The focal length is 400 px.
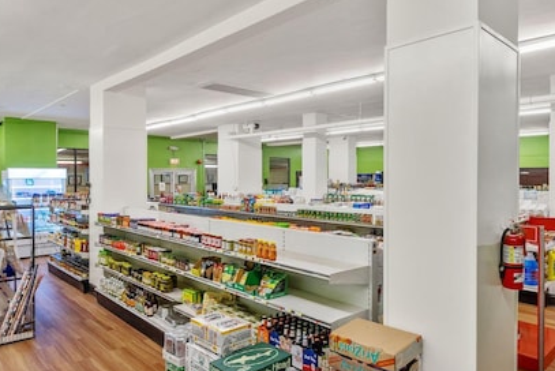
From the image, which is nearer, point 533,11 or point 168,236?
point 533,11

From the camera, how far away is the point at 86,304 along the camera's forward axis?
6.18 metres

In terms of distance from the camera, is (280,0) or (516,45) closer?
(516,45)

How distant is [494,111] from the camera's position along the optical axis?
2129 millimetres

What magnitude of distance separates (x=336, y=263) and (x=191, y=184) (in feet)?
43.3

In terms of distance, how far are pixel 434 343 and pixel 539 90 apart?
6.87m

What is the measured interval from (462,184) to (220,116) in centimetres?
851

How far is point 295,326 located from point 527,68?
4790 mm

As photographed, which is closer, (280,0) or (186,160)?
(280,0)

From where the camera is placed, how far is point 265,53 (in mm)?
5108

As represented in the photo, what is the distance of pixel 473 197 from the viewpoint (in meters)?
2.00

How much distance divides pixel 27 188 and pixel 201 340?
9.75 m

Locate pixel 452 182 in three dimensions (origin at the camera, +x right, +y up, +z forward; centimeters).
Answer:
(94, 2, 209)

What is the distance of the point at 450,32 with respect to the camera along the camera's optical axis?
209 centimetres

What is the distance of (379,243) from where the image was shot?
322 cm

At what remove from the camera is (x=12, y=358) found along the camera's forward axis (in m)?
4.44

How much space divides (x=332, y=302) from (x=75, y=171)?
12244 millimetres

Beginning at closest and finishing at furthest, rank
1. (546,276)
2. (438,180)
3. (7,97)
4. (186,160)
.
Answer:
(438,180) < (546,276) < (7,97) < (186,160)

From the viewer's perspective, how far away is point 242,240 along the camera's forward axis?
3.62 meters

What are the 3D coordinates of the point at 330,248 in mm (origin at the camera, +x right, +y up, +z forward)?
(432, -502, 3182)

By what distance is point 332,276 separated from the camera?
2.69 meters

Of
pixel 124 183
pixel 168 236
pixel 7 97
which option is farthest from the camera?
pixel 7 97

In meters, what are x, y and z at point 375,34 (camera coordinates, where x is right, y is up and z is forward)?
(1.09, 1.67, 4.32)
